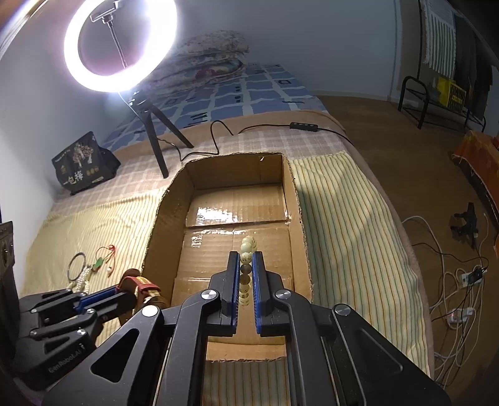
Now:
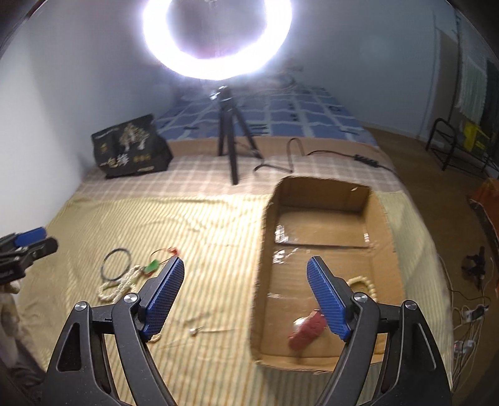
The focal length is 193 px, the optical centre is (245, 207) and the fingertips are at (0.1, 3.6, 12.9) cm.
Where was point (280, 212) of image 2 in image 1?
[193, 196]
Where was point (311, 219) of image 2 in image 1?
[224, 198]
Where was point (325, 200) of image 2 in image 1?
[237, 176]
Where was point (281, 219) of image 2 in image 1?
[193, 203]
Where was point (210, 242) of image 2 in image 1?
[137, 235]
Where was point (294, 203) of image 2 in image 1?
[208, 185]
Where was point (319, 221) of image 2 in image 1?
[233, 199]
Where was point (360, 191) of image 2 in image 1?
[272, 160]
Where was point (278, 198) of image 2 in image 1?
[190, 184]
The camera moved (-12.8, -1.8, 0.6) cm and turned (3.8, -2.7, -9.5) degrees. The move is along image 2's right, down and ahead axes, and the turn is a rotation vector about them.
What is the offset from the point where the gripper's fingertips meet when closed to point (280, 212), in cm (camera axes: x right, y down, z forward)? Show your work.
Same point in image 1: (193, 196)
Lens distortion: small
Without the rotation = (193, 196) rotated by (-3.8, 2.7, 9.5) degrees = (204, 201)
Disparity in x = 204 - 280 = -76 px
Pixels from centre = 204 - 245 = -41 px
Depth = (focal length · move right - pixels from centre · move ahead) / disparity = (193 · (-12.8) - (-41) · 0.6) / (-76) = (-2470.4 - (-24.6)) / (-76) = -2445.8 / (-76) = 32.2 cm
Right of the camera ≈ 6.0 cm
Down from the camera ≈ 0.8 cm
From the fingertips = (right, down, depth) - fingertips = (6.0, 0.8, 32.2) - (0.1, 3.6, 12.9) = (5.9, -2.8, 19.3) cm
Between the fingers? no
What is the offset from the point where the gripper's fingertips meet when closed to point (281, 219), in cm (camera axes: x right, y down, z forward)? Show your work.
Same point in image 1: (193, 203)
Lens distortion: small
Without the rotation = (193, 203) rotated by (-3.8, 2.7, 9.5) degrees = (203, 208)
Disparity in x = 203 - 281 = -78 px
Pixels from centre = 203 - 245 = -42 px
Depth = (focal length · move right - pixels from centre · move ahead) / disparity = (193 · (-12.8) - (-42) · 0.6) / (-78) = (-2470.4 - (-25.2)) / (-78) = -2445.2 / (-78) = 31.3 cm
Right of the camera ≈ 6.0 cm
Down from the camera ≈ 1.9 cm
From the fingertips = (right, down, depth) - fingertips = (6.0, 1.9, 31.3) - (0.1, 3.6, 12.9) = (5.9, -1.7, 18.4) cm
Between the fingers? no
